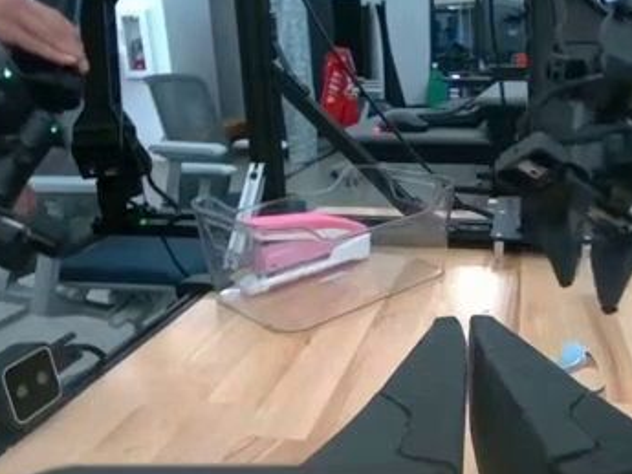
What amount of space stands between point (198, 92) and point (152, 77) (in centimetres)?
18.5

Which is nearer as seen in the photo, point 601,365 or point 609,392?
point 609,392

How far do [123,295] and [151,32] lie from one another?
4.08 metres

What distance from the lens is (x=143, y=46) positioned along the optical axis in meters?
5.32

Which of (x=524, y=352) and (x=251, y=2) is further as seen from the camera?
(x=251, y=2)

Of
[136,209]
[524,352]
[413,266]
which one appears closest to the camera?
[524,352]

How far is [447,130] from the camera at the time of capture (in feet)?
4.37

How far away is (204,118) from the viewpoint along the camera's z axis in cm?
243.7

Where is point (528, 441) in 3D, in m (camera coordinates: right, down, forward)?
(0.024, 0.023, 0.065)

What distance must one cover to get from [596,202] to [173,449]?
36.5 centimetres

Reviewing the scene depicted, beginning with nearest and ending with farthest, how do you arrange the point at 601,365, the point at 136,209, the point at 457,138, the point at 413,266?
1. the point at 601,365
2. the point at 413,266
3. the point at 136,209
4. the point at 457,138

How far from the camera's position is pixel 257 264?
0.64 m

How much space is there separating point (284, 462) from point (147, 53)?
5.42 meters

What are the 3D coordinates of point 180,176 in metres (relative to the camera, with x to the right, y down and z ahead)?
(-0.468, -0.215, 2.218)

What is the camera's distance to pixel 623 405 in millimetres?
401

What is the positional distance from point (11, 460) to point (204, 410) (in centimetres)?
12.0

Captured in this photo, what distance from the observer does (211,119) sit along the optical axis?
245.9 cm

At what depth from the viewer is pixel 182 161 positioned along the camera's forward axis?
217.0 centimetres

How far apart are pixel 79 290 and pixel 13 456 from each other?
1363mm

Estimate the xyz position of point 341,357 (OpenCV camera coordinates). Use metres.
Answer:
(0.024, 0.103, 0.507)

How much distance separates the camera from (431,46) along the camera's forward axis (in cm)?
475.7

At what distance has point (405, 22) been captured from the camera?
4.82 metres

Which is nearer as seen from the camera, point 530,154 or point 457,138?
point 530,154
